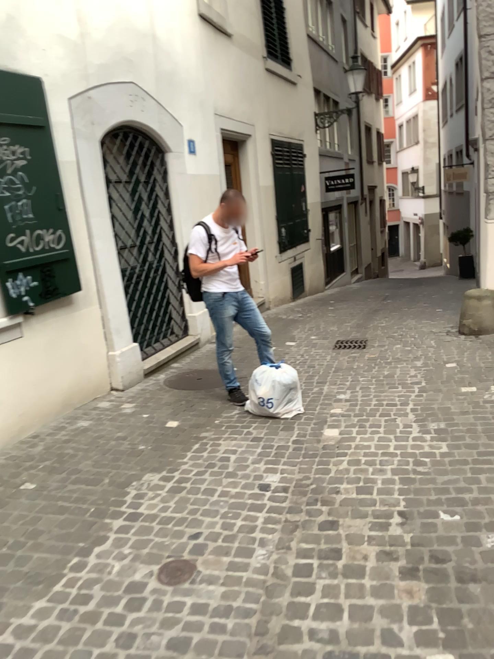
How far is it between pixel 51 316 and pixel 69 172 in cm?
120

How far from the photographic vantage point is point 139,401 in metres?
4.78

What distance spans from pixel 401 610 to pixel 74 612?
1.28 meters

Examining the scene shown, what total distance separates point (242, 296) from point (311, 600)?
2.63 metres

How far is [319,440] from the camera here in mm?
3619

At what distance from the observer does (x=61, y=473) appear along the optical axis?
3.43m

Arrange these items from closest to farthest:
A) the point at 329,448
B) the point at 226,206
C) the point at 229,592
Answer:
the point at 229,592
the point at 329,448
the point at 226,206

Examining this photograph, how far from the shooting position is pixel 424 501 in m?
2.69

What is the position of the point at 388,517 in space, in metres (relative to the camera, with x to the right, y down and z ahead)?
(0.67, 0.91, 2.61)

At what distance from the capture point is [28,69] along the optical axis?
4.12 meters

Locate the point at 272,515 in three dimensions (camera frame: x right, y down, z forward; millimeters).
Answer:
(125, 948, 2762)

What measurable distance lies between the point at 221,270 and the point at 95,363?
5.01 ft

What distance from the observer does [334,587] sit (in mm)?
2193

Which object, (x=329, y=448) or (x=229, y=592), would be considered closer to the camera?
(x=229, y=592)

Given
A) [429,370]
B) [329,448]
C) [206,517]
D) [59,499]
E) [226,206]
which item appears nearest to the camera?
[206,517]

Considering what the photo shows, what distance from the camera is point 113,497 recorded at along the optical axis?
10.1 feet

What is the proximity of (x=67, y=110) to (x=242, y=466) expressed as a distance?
3173 millimetres

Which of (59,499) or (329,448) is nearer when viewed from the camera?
(59,499)

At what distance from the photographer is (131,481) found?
3260mm

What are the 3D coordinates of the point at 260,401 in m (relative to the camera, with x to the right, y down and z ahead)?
(0.09, 0.56, 4.13)

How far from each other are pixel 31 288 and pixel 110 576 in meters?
2.34

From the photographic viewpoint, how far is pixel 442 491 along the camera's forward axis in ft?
9.08
